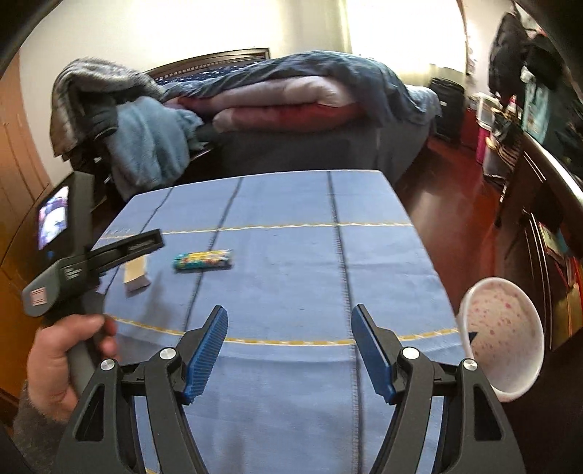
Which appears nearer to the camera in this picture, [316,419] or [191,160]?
[316,419]

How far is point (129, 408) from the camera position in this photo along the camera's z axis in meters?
0.05

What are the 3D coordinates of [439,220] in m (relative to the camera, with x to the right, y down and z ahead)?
(0.828, -0.167, 1.014)

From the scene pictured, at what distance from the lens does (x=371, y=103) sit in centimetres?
42.9

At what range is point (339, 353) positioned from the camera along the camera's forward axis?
17.3 cm

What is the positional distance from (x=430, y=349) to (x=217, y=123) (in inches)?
35.76

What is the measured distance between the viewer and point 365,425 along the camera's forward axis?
126 millimetres

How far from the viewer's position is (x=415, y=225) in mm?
1003

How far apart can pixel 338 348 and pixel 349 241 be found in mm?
134

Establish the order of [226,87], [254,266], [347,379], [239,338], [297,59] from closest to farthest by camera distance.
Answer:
1. [347,379]
2. [239,338]
3. [254,266]
4. [297,59]
5. [226,87]

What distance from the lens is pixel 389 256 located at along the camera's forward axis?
0.24 meters

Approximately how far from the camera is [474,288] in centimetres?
26.8

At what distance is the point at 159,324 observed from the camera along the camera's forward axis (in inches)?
8.18

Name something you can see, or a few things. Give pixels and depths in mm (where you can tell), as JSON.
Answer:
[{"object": "cloth", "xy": [291, 291], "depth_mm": 224}, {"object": "box", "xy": [137, 277], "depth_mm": 236}, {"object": "wrapper", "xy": [203, 260], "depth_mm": 254}, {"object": "white cup", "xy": [503, 331]}]

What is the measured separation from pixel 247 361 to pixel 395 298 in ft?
0.50

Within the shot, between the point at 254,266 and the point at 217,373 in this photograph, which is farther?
the point at 254,266

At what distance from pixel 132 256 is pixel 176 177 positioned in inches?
24.64

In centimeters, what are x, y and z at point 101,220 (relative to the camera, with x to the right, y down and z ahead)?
(-170.7, -27.8, 149.3)
